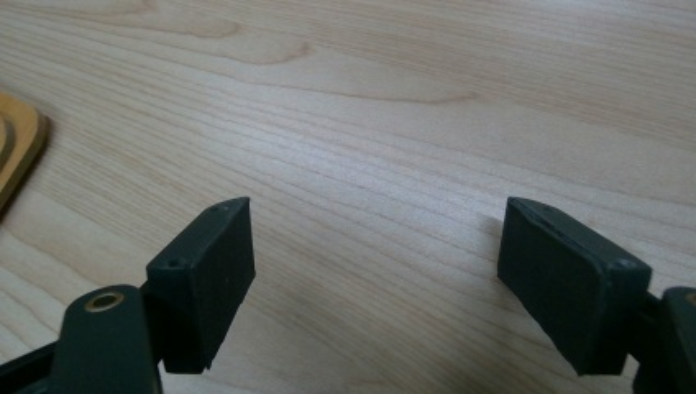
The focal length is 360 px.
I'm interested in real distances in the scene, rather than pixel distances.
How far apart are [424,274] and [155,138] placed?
11.5 centimetres

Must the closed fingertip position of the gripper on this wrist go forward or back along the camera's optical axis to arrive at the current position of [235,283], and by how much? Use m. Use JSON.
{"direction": "back", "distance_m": 0.031}

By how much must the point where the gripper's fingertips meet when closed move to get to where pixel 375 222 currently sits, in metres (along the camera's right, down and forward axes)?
(0.000, 0.002, 0.005)

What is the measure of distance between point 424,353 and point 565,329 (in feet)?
0.151

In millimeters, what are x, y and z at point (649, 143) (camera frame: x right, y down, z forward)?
(91, -16, 107)

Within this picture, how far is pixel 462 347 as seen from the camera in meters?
0.103

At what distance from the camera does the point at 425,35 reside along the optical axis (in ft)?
0.426

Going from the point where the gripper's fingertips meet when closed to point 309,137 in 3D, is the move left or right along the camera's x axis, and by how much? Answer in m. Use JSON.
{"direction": "left", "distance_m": 0.022}

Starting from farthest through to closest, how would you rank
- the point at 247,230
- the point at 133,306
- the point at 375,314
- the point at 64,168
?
the point at 64,168 → the point at 375,314 → the point at 247,230 → the point at 133,306

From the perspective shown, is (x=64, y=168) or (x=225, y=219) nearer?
(x=225, y=219)

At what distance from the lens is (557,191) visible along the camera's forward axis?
0.357ft

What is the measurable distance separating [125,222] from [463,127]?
0.420 ft

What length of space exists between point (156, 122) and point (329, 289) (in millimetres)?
97

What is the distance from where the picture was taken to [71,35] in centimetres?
16.4

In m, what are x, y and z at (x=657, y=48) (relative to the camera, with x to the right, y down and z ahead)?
(0.099, -0.047, 0.113)

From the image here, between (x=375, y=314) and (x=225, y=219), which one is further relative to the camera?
(x=375, y=314)

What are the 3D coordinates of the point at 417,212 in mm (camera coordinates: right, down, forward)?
(23, 5, 115)

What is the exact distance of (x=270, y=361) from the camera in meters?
0.112

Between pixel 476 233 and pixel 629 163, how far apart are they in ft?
0.165

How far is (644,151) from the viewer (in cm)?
10.7

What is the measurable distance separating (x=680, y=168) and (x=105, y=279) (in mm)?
192

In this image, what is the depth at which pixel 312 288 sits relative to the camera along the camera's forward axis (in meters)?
0.115

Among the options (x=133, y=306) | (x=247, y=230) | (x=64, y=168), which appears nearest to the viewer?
(x=133, y=306)

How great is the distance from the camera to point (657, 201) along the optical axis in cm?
10.3

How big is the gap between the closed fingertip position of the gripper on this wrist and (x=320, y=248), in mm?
21

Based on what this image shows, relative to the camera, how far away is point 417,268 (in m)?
0.111

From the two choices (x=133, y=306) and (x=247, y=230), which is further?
(x=247, y=230)
